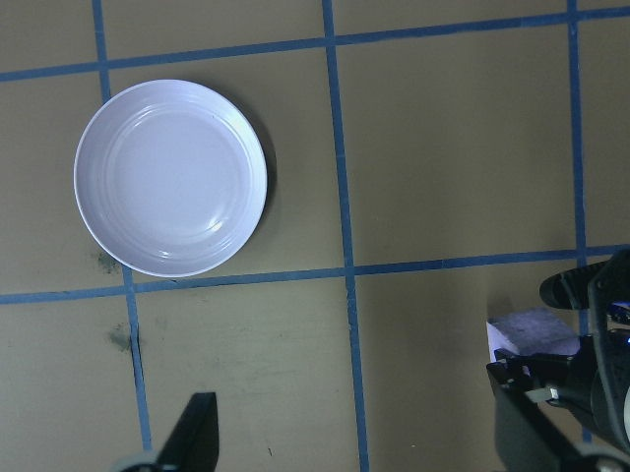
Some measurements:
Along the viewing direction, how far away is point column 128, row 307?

Maybe 495 mm.

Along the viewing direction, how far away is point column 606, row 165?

Maybe 462 mm.

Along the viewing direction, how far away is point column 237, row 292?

Maybe 489 mm.

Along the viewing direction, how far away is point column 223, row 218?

Maybe 479 mm.

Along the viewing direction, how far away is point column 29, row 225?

Maybe 494 mm.

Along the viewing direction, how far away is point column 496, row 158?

Maybe 466 mm.

